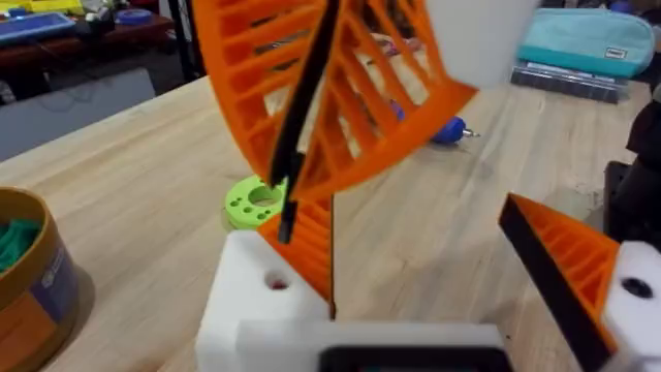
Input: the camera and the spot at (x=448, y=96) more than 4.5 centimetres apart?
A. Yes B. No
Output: A.
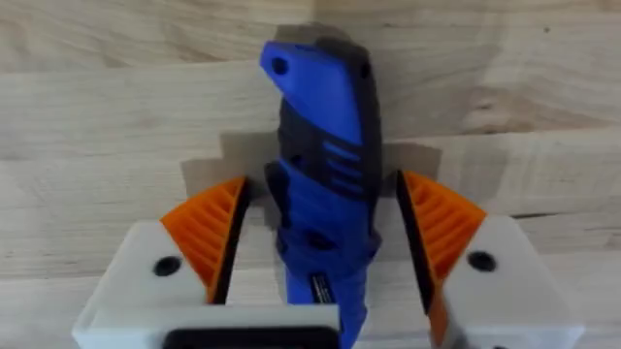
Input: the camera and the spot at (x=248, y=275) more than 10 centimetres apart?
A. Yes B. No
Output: A.
